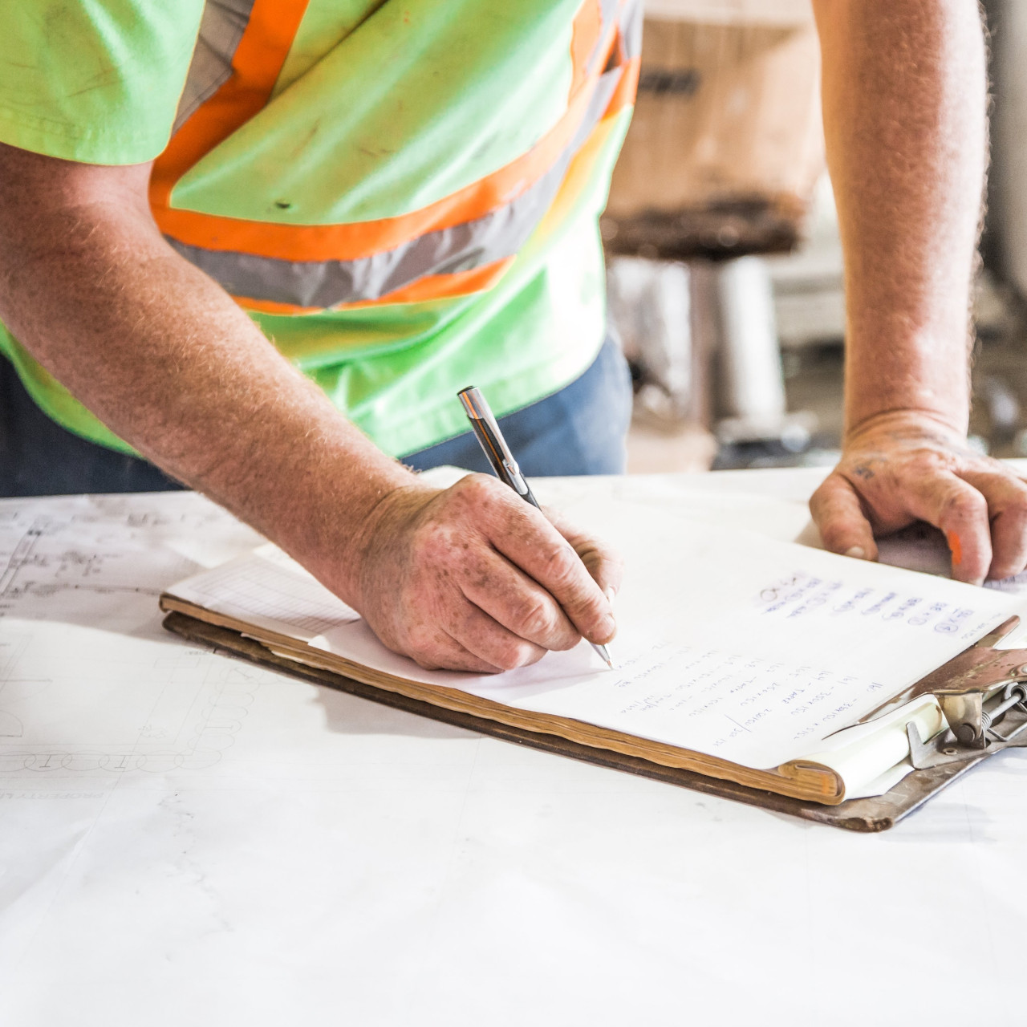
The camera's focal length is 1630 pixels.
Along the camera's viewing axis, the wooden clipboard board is 57.1 cm out.
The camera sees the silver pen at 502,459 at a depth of 65.9 cm.
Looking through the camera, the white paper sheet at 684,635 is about 63.2 cm away.
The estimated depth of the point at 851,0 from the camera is 81.1 cm.
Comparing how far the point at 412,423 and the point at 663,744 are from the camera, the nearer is the point at 663,744.
